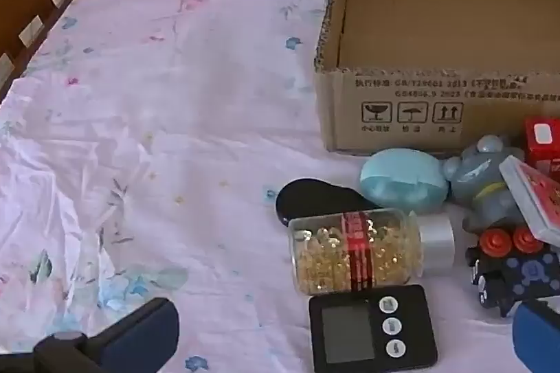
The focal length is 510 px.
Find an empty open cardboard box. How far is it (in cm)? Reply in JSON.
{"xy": [490, 105], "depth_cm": 33.0}
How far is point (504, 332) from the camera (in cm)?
28.4
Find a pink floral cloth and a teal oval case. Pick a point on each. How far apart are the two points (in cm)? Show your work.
Pink floral cloth: pixel (112, 166), depth ≈ 36.6 cm
Teal oval case: pixel (404, 181), depth ≈ 33.2 cm
Offset across the image ≈ 21.8 cm
Depth offset = 36.6 - 33.2 = 3.4 cm
Straight-line distance = sqrt(offset across the image^2 + depth offset^2) = sqrt(21.8^2 + 3.4^2) = 22.1 cm
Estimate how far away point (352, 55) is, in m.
0.43
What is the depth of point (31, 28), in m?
0.59
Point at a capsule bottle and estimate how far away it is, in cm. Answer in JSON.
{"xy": [359, 249], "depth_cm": 27.7}
